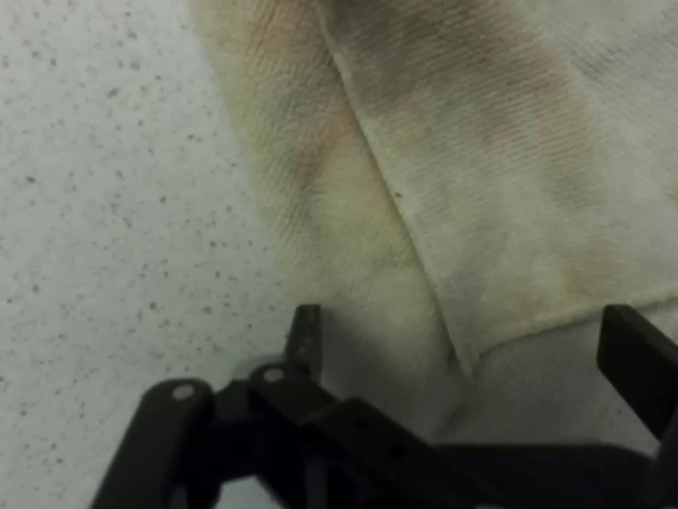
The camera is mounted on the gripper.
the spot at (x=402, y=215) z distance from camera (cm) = 16.9
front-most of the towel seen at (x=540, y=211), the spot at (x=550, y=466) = spot at (x=550, y=466)
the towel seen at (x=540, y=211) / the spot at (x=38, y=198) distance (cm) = 16.0
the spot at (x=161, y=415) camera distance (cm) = 10.2
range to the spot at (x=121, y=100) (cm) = 15.8
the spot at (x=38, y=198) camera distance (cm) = 16.4
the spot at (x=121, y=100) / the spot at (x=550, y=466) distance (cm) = 14.8
